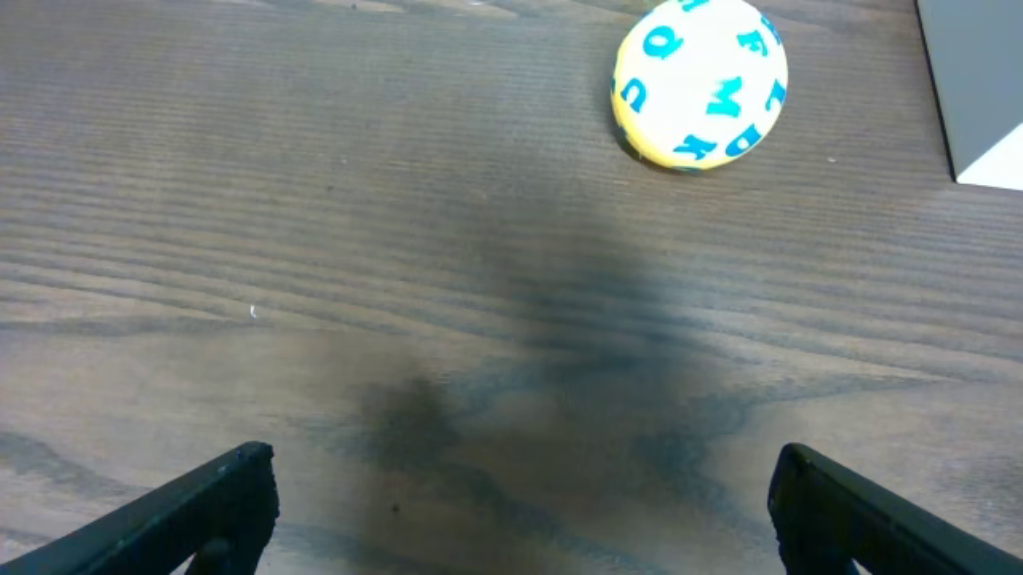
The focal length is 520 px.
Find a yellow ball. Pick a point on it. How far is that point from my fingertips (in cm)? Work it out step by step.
Where the fingertips would meet: pixel (510, 472), depth: about 9.5 cm
Yellow ball: pixel (700, 69), depth: about 17.4 cm
Forward = object depth - fingertip depth = 17.4 - 9.5 = 7.9 cm
Right of the fingertips: about 6.3 cm
Down from the fingertips: about -10.8 cm
Straight-line distance = sqrt(forward^2 + right^2 + down^2) = sqrt(7.9^2 + 6.3^2 + (-10.8)^2) = 14.8 cm
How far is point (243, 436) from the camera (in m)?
0.183
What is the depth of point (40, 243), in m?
0.220
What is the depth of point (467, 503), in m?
0.172
